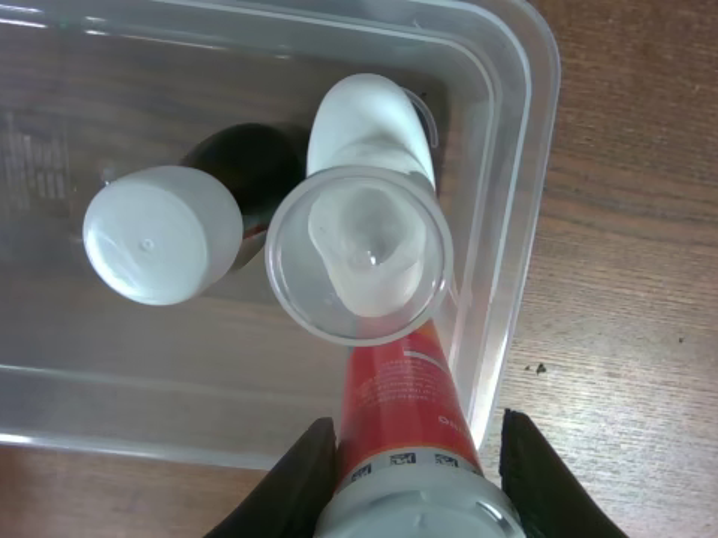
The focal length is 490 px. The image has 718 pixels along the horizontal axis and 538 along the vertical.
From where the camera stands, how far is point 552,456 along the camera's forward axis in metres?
0.073

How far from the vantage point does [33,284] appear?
0.801 feet

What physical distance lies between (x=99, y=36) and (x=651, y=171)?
243 millimetres

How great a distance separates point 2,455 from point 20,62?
20.3cm

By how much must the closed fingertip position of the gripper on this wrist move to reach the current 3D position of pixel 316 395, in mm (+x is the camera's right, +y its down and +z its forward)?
(-29, 30, 156)

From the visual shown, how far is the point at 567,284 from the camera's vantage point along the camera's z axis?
0.732 feet

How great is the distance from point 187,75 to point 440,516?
20.2 centimetres

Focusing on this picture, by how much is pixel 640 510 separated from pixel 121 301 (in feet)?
0.973

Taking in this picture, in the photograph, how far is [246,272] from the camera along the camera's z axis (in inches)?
9.22

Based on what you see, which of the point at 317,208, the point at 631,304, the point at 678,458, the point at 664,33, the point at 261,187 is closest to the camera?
the point at 317,208

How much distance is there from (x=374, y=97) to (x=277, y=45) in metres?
0.112

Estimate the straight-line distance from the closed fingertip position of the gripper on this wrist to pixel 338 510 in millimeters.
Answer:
24

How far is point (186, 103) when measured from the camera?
21.4 cm

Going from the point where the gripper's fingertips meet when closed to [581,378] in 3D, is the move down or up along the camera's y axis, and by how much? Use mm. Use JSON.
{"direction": "down", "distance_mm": 21}

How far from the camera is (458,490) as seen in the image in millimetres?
71

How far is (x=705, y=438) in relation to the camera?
0.792ft

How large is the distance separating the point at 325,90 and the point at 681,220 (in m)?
0.171

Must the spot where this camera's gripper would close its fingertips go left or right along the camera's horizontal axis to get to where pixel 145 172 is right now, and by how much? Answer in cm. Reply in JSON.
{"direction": "left", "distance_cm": 5.4}

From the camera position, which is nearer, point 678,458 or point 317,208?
point 317,208

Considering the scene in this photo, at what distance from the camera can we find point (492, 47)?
4.39 inches

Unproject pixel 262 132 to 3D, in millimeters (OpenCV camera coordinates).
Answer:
(-31, -45, 161)

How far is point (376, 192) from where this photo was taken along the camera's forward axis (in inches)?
3.72

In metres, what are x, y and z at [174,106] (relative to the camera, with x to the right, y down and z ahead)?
(-0.079, -0.070, 0.214)

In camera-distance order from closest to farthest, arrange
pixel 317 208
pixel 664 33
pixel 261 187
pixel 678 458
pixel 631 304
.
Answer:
1. pixel 317 208
2. pixel 261 187
3. pixel 664 33
4. pixel 631 304
5. pixel 678 458

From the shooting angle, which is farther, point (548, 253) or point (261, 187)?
point (548, 253)

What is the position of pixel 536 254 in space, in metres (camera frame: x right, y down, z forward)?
(0.083, -0.007, 0.220)

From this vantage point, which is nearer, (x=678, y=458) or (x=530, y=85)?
(x=530, y=85)
